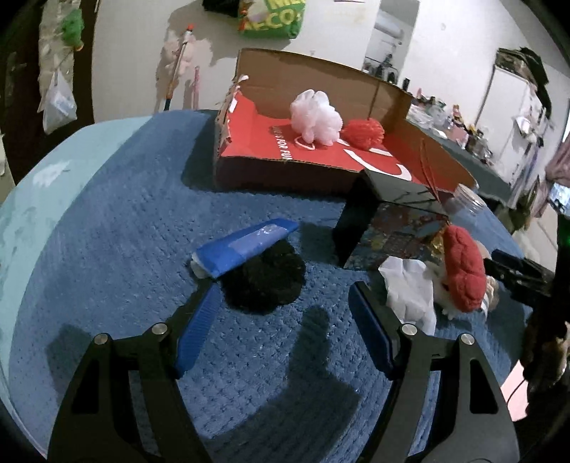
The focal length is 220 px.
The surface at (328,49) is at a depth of 94 centimeters.
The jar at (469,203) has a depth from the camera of 15 centimeters.
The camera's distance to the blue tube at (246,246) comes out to 13 centimeters.
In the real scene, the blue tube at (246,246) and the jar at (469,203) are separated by 20 centimeters, point to point.
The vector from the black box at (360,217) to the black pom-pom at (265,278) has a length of 7 centimeters.
